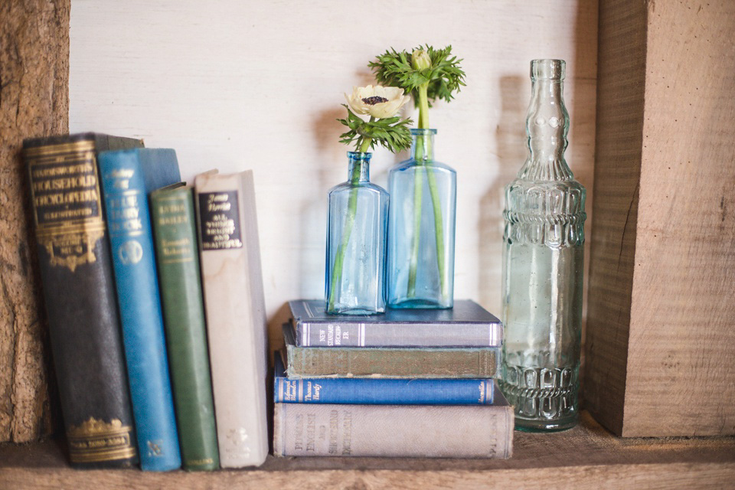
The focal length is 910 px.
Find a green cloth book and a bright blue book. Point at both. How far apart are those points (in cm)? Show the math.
Green cloth book: pixel (184, 323), depth ≈ 65.9 cm
Bright blue book: pixel (142, 295), depth ≈ 65.7 cm
Offset across the image ≈ 3.6 cm
Depth offset = 65.9 - 65.7 = 0.2 cm
Total distance = sqrt(offset across the image^2 + depth offset^2) = sqrt(3.6^2 + 0.2^2) = 3.6 cm
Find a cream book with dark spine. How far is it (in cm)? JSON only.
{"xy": [233, 313], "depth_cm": 66.0}
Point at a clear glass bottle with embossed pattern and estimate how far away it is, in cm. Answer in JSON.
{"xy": [544, 265], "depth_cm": 77.2}
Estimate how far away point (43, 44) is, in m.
0.716
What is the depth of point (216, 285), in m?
0.656
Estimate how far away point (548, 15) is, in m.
0.820
